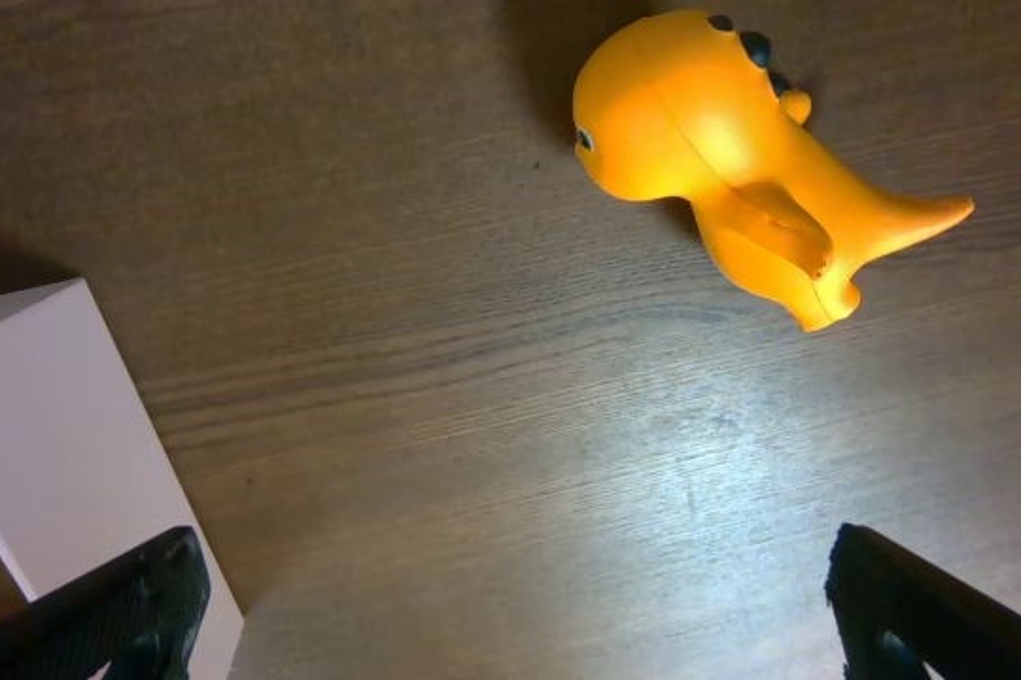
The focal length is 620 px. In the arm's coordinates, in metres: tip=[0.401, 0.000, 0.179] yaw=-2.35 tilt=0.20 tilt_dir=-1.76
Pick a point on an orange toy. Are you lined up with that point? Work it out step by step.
Orange toy: at (691, 133)
Where the gripper would land: (434, 286)
Error right in the picture ≈ 0.082 m
Error up in the picture ≈ 0.065 m
Picture right, in the arm's axes = (cos(yaw), sin(yaw)) = (cos(-2.35), sin(-2.35)) = (-0.703, -0.711)
Picture up, in the arm's axes = (-sin(yaw), cos(yaw)) = (0.711, -0.703)
Move = error right × picture right + error up × picture up = 0.082 × (-0.703, -0.711) + 0.065 × (0.711, -0.703) = (-0.011, -0.104) m
Target = tip + move = (0.401, 0.000) + (-0.011, -0.104) = (0.390, -0.104) m
Distance to move = √((-0.011)² + (-0.104)²) = 0.105 m
Lined up (within 0.02 m)? 0.105 ≥ 0.02, so no
